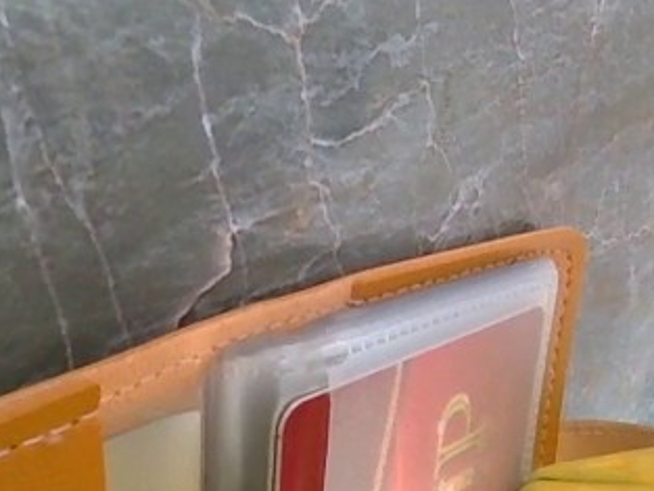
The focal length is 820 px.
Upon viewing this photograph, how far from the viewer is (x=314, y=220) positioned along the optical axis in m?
0.100

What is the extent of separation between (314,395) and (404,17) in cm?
4.8

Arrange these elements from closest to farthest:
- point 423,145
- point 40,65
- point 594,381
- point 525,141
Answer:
point 40,65
point 423,145
point 525,141
point 594,381

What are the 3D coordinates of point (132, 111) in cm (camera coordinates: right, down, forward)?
(-1.8, -1.2, 7.7)

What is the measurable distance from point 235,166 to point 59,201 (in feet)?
0.070

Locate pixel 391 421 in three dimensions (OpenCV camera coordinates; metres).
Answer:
(0.008, 0.022, 0.102)

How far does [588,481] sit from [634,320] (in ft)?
0.232

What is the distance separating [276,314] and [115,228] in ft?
0.078

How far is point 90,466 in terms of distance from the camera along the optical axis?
0.073 m

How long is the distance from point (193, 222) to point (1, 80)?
0.084 feet

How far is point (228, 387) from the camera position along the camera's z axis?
8.5 cm

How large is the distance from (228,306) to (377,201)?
0.027 metres

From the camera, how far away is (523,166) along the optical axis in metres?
0.136

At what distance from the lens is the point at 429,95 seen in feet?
0.368

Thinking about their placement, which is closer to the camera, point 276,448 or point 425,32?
point 276,448

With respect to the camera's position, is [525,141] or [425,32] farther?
[525,141]

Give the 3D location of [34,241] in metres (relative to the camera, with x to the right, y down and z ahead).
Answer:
(-0.026, 0.000, 0.072)

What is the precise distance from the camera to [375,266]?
11.1 cm

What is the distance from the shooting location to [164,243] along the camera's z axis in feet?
0.272

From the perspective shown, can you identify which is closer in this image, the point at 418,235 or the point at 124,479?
the point at 124,479

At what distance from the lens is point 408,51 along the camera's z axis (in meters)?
0.107

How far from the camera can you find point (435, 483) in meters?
0.113

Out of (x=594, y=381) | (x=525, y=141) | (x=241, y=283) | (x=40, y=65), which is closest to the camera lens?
(x=40, y=65)
